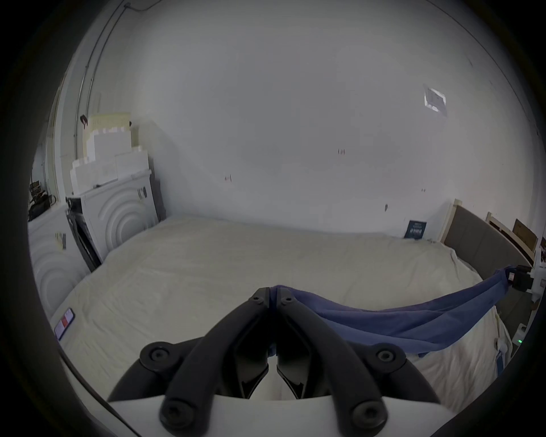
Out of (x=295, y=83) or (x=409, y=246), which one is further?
(x=409, y=246)

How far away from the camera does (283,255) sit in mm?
682

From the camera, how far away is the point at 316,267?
608 mm

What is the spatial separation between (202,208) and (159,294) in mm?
741

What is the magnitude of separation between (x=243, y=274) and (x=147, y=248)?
20.75 inches

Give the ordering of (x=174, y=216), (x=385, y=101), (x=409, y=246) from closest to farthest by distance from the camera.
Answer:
(x=385, y=101) < (x=409, y=246) < (x=174, y=216)

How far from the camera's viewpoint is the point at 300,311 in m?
0.076

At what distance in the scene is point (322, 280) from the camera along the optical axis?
54.5 centimetres

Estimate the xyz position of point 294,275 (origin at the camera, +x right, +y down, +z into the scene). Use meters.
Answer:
(0.078, 0.210, 0.569)

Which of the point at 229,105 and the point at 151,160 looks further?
the point at 151,160

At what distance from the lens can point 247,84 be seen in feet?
2.289

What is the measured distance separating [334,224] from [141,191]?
1293 mm

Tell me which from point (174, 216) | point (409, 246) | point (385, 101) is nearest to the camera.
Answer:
point (385, 101)

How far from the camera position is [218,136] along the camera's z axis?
33.58 inches

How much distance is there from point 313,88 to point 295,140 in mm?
319

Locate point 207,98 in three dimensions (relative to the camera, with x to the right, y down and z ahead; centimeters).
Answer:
(-40.5, -73.9, 75.9)

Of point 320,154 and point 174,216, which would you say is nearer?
point 320,154

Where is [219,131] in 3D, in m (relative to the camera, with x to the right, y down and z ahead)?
(-0.325, -0.522, 0.839)

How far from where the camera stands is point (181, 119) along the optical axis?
0.834m

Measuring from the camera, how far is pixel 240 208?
101.3 cm

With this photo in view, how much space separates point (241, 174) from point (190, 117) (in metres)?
0.537

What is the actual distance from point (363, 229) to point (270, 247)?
2.015ft

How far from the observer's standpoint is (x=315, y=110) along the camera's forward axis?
70.7 cm
